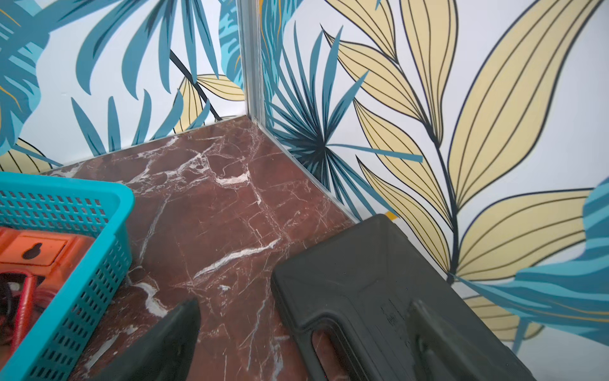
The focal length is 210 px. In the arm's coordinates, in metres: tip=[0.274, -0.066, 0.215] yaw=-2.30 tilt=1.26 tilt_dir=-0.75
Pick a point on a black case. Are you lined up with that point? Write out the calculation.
Black case: at (345, 289)
Spot straight below the gripper: (285, 377)
Gap right in the picture ≈ 0.062 m
Gap up in the picture ≈ 0.066 m
Picture right, in the arm's axes = (cos(yaw), sin(yaw)) = (cos(-2.30), sin(-2.30)) = (-0.666, -0.746)
Picture up, in the arm's axes = (-sin(yaw), cos(yaw)) = (0.746, -0.666)
Move = gap right × picture right + gap up × picture up = 0.062 × (-0.666, -0.746) + 0.066 × (0.746, -0.666) = (0.008, -0.090) m
Target = tip + move = (0.274, -0.066) + (0.008, -0.090) = (0.282, -0.156) m
Length of the move = √(0.008² + (-0.090)²) = 0.090 m
Lined up (within 0.02 m)? 0.090 ≥ 0.02, so no
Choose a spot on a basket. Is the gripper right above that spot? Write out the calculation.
Basket: at (85, 208)
Spot straight below the gripper: (285, 377)
Gap right in the picture ≈ -0.252 m
Gap up in the picture ≈ 0.135 m
Picture right, in the arm's axes = (cos(yaw), sin(yaw)) = (cos(-2.30), sin(-2.30)) = (-0.666, -0.746)
Picture up, in the arm's axes = (-sin(yaw), cos(yaw)) = (0.746, -0.666)
Move = gap right × picture right + gap up × picture up = -0.252 × (-0.666, -0.746) + 0.135 × (0.746, -0.666) = (0.269, 0.098) m
Target = tip + move = (0.274, -0.066) + (0.269, 0.098) = (0.543, 0.032) m
Length of the move = √(0.269² + 0.098²) = 0.286 m
Lined up (within 0.02 m)? 0.286 ≥ 0.02, so no
